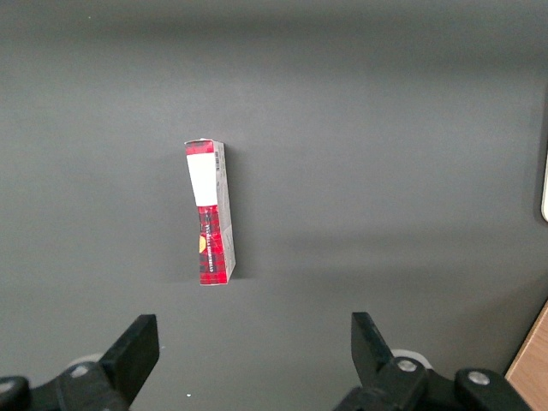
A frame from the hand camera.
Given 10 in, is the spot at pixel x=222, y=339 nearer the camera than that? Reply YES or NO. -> NO.
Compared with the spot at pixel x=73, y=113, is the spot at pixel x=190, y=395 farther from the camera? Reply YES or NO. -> YES.
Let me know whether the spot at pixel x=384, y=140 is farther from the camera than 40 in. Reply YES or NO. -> NO.
